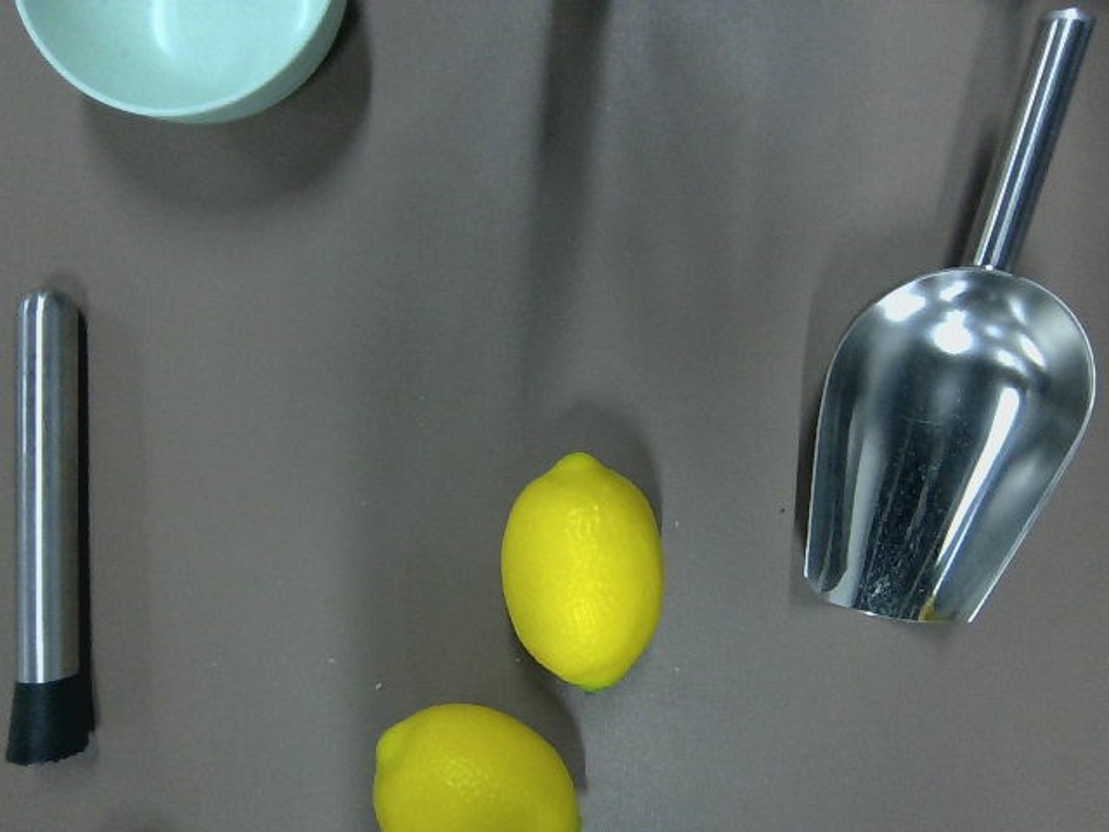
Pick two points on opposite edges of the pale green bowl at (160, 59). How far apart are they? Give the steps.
Real size ≈ 10.3 cm
Opposite edges: (49, 61), (319, 61)
Size in the image = 319 - 49 = 270 px
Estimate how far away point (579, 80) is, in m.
0.351
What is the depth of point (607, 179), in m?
0.351
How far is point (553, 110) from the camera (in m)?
0.352
